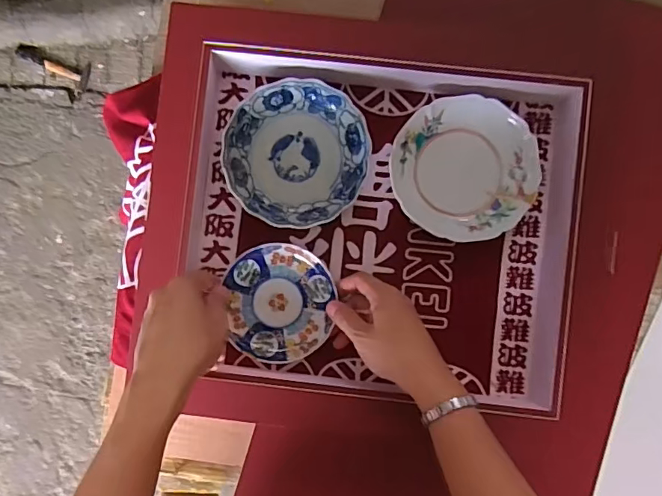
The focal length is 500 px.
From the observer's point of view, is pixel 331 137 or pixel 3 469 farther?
pixel 3 469

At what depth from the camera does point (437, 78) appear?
548 mm

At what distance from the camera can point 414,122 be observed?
54.2 centimetres

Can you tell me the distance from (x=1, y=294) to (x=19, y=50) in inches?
26.10

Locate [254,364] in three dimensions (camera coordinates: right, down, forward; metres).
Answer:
(-0.083, 0.126, 0.523)

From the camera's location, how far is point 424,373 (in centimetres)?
43.3

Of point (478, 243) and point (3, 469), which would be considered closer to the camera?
point (478, 243)

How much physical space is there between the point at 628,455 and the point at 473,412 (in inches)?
10.10

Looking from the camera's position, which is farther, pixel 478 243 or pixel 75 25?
pixel 75 25

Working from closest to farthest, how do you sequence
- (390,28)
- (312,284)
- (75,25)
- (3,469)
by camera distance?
(312,284)
(390,28)
(3,469)
(75,25)

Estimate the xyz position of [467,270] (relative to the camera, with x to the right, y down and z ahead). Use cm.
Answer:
(14.4, 2.5, 55.6)

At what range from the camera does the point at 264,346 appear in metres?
0.513

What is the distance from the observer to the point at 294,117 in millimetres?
541

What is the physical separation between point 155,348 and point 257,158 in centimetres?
24.3

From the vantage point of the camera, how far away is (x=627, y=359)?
567mm

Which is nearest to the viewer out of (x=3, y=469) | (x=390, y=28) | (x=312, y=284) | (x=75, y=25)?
(x=312, y=284)

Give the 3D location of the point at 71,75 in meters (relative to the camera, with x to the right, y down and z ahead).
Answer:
(-0.710, -0.468, 1.325)

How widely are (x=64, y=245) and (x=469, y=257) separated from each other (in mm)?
1121

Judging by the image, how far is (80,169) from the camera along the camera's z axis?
134.1 centimetres

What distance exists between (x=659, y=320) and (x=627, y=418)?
112 mm

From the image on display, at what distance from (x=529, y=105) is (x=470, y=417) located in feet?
1.151

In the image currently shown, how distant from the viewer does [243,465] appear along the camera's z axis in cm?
51.7

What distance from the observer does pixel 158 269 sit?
18.65 inches
